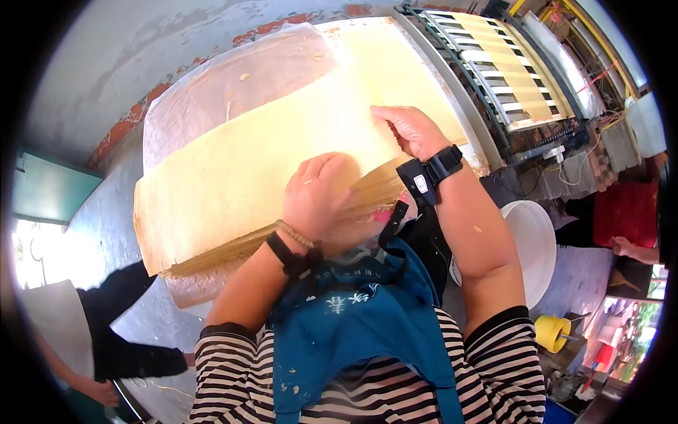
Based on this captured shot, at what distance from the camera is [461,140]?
0.674 metres

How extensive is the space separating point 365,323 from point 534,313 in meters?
1.592

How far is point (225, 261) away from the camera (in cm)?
47.8

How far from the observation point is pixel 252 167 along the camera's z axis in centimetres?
40.9

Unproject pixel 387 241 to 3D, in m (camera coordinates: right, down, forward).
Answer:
(0.110, 0.067, 0.528)

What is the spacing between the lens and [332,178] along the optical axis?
1.102 ft

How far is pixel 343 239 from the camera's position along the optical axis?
492mm

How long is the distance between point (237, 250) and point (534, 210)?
3.416 feet

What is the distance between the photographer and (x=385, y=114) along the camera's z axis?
1.080 feet

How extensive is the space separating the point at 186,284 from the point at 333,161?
0.537m

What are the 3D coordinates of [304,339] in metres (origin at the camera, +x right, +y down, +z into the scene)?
(-0.047, 0.155, 0.233)

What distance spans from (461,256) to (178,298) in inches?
28.29

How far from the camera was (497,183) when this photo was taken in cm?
103.4

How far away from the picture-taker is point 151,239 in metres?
0.392

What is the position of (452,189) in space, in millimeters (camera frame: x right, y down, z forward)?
(152, -34, 272)

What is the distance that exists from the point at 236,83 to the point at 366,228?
587mm

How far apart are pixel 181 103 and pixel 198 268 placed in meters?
0.556

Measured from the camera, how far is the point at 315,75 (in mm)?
537
